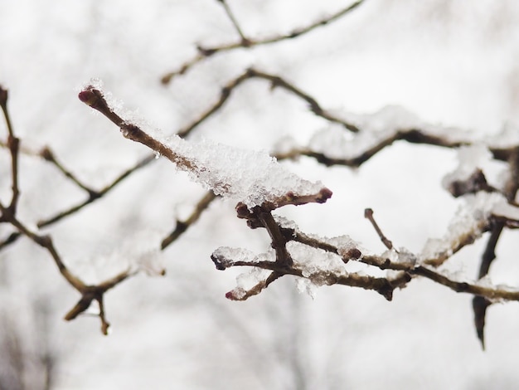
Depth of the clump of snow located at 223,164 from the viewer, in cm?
23.6 cm.
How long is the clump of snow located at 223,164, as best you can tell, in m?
0.080 m.
